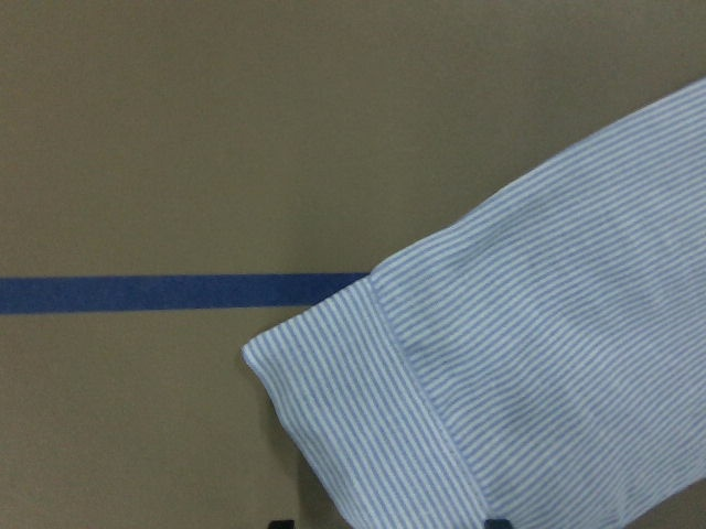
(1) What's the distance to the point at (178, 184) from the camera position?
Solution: 14.3 cm, roughly.
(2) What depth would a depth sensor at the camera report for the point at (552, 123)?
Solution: Looks like 16.9 cm.
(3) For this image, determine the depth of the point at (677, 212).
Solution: Around 17.9 cm.
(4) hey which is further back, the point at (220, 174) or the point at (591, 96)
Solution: The point at (591, 96) is farther.
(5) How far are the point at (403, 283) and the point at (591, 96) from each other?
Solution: It's about 9.1 cm.
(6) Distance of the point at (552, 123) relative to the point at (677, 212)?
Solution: Approximately 5.6 cm.
